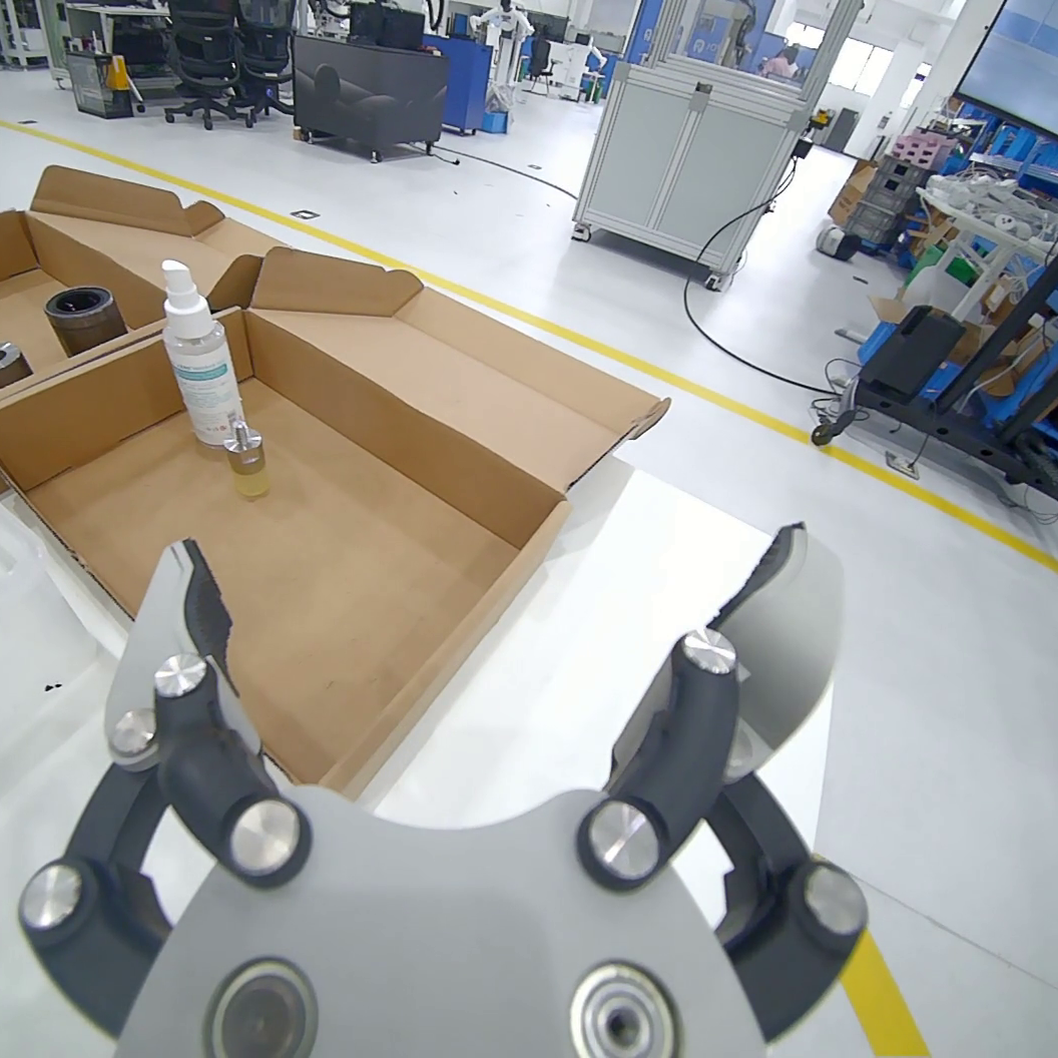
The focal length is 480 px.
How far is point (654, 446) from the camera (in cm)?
155.5
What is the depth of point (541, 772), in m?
0.266
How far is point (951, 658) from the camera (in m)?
1.141
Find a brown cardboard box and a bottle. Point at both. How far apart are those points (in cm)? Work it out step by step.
Brown cardboard box: at (427, 439), depth ≈ 36.4 cm
Bottle: at (195, 343), depth ≈ 31.9 cm
Offset across the image ≈ 16.3 cm
Depth offset = 36.4 − 31.9 = 4.5 cm
Distance = √(offset across the image² + depth offset²) = √(16.3² + 4.5²) = 16.9 cm
